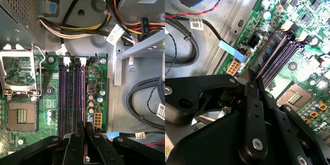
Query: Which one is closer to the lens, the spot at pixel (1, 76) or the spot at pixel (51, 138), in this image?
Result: The spot at pixel (51, 138)
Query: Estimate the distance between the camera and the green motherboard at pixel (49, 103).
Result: 0.188 m
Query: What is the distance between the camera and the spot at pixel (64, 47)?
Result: 0.186 m
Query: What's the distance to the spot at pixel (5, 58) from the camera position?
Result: 0.173 m
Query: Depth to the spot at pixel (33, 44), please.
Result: 0.160 m
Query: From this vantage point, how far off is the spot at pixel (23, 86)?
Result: 0.179 m
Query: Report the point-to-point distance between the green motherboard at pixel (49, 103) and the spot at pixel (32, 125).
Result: 0.039 m
